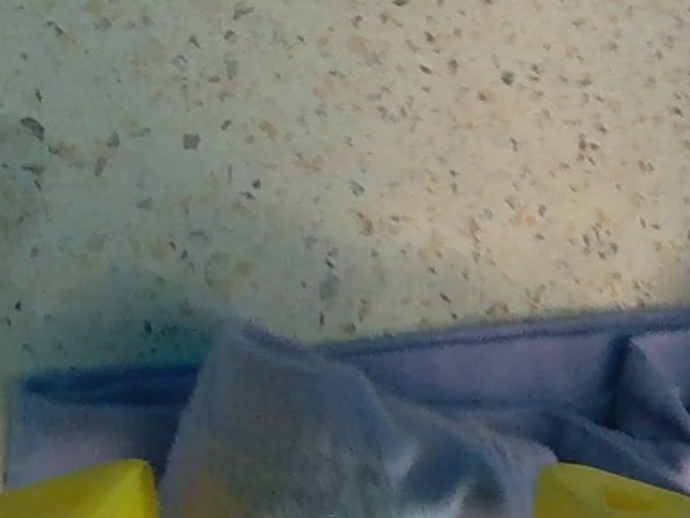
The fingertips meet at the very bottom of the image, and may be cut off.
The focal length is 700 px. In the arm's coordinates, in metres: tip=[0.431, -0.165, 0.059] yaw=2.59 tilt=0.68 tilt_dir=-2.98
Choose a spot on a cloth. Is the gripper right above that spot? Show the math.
Cloth: at (347, 490)
Spot straight below the gripper: (337, 494)
Offset right in the image ≈ 0.001 m
Offset up in the image ≈ 0.001 m
Image right, in the arm's axes = (cos(yaw), sin(yaw)) = (cos(2.59), sin(2.59)) = (-0.852, 0.524)
Image up, in the arm's axes = (-sin(yaw), cos(yaw)) = (-0.524, -0.852)
Move = offset right × image right + offset up × image up = 0.001 × (-0.852, 0.524) + 0.001 × (-0.524, -0.852) = (-0.001, 0.000) m
New position = tip + move = (0.431, -0.165) + (-0.001, 0.000) = (0.430, -0.165) m
Distance to move = √((-0.001)² + 0.000²) = 0.001 m
Lined up (within 0.02 m)? 0.001 < 0.02, so yes
